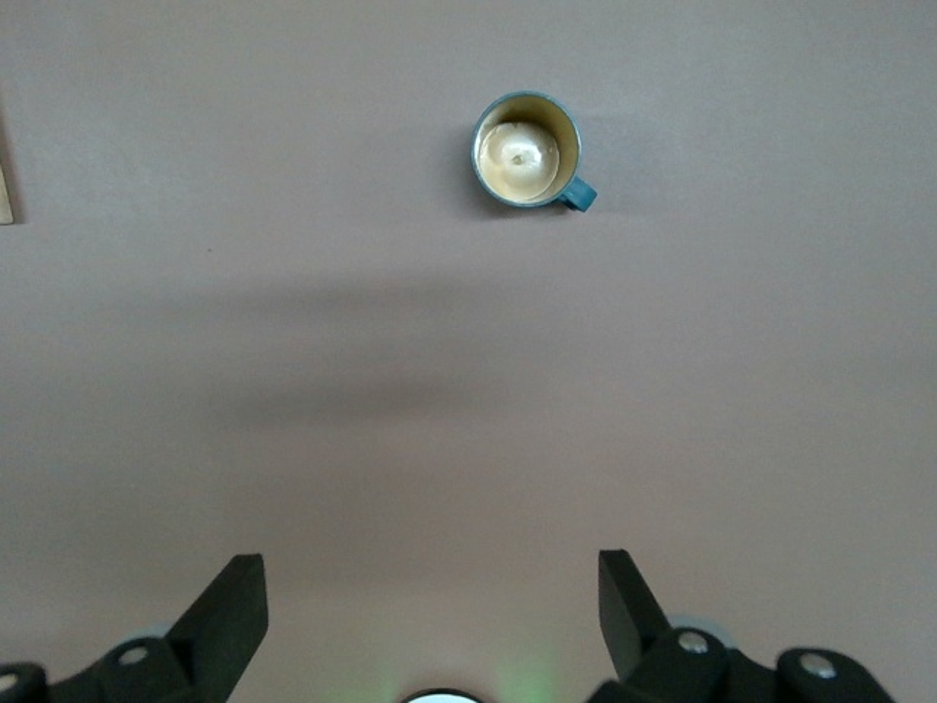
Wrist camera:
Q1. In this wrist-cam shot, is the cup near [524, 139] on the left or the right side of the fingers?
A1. Right.

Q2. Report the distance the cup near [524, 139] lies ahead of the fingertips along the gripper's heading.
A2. 36.4 cm.

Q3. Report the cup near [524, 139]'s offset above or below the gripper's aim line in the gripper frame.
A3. 20.9 cm up.

